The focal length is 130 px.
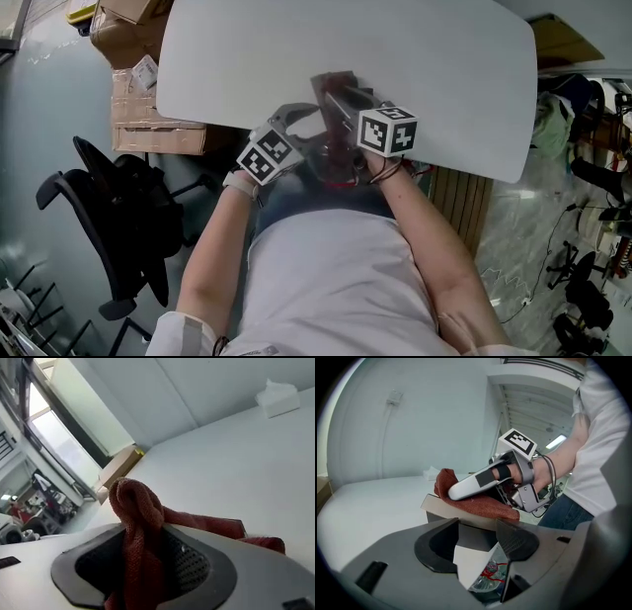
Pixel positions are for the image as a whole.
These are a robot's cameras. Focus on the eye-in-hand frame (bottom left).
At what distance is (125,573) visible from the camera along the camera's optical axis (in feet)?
0.29

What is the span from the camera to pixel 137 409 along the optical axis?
0.58 metres

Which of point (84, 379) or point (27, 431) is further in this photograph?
point (27, 431)

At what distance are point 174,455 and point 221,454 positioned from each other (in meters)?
0.19

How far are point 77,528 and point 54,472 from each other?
1676 mm

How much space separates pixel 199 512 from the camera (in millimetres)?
237

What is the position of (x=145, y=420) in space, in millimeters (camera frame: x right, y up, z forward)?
(-56, 323, 610)

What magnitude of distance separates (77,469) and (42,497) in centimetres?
142.6

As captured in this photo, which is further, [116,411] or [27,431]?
[27,431]

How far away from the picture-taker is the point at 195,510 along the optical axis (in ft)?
0.81

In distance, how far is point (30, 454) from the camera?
2.44m

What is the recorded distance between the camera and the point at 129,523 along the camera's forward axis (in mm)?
101

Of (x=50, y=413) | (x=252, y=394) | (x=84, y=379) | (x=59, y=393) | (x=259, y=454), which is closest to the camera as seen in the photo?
(x=259, y=454)

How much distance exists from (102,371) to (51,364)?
1557mm

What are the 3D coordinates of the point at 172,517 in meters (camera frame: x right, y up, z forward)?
(0.014, -0.031, 0.122)

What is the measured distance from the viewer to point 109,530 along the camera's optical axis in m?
0.09

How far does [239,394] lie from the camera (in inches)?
14.77

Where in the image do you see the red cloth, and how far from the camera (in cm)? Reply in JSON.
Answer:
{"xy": [137, 504], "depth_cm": 10.4}
